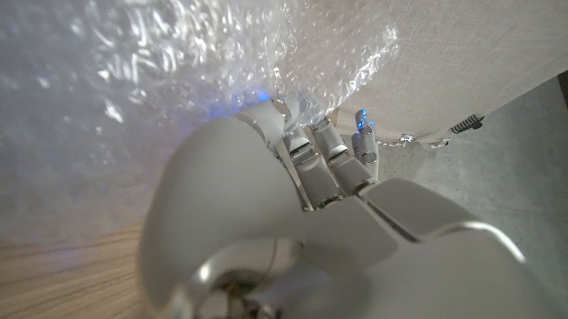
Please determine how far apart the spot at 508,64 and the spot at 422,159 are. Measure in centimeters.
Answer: Around 49.7 centimeters, point to point.
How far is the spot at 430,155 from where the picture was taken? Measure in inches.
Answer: Maybe 37.2 inches.
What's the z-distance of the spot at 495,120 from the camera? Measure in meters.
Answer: Roughly 0.981 meters from the viewpoint.
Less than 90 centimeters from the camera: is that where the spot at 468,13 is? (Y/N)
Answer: Y
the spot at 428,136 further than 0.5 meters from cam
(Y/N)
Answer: Y
